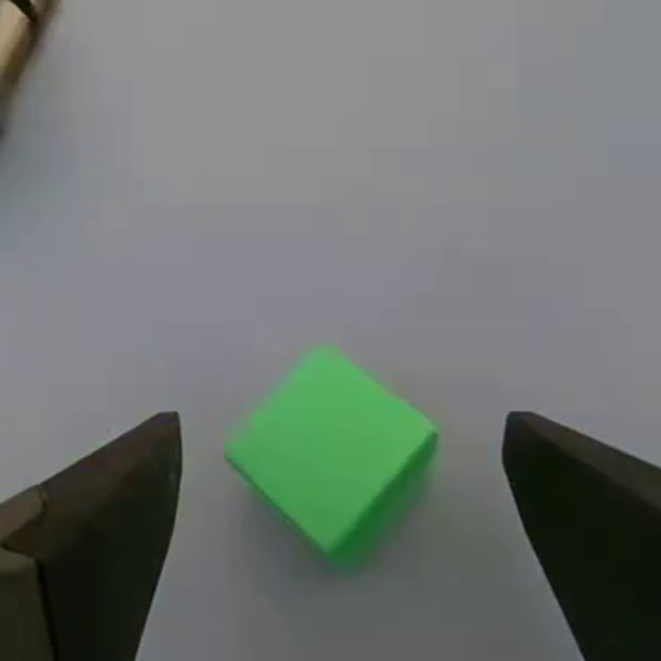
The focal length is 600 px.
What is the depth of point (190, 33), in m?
0.242
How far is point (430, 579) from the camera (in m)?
0.133
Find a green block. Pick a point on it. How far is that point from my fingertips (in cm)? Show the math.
Where the fingertips would meet: pixel (341, 433), depth ~ 10.9 cm
Green block: pixel (333, 452), depth ~ 12.1 cm
Ahead = object depth - fingertip depth = 12.1 - 10.9 = 1.2 cm
Right of the fingertips ~ -0.1 cm
Down from the fingertips ~ 0.6 cm
Straight-line distance = sqrt(ahead**2 + right**2 + down**2) = sqrt(1.2**2 + (-0.1)**2 + 0.6**2) = 1.3 cm
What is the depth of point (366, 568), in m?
0.136
